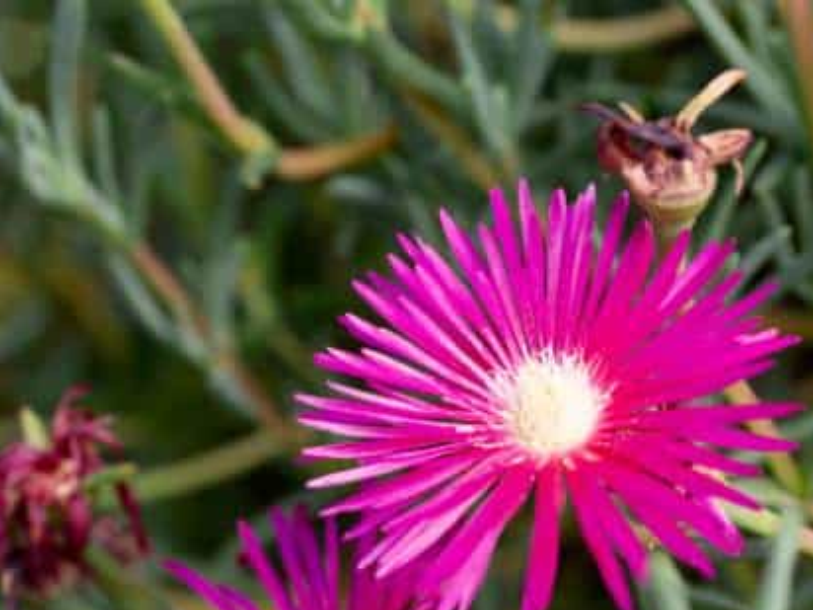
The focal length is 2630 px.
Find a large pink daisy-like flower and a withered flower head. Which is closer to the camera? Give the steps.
Large pink daisy-like flower: at (545, 399), depth ≈ 24.3 cm
Withered flower head: at (52, 504), depth ≈ 27.1 cm
Depths: 24.3 < 27.1
Answer: large pink daisy-like flower
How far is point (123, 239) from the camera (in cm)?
29.5
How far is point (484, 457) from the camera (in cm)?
24.1
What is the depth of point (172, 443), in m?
0.353
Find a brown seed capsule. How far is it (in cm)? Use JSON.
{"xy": [671, 156], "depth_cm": 23.5}
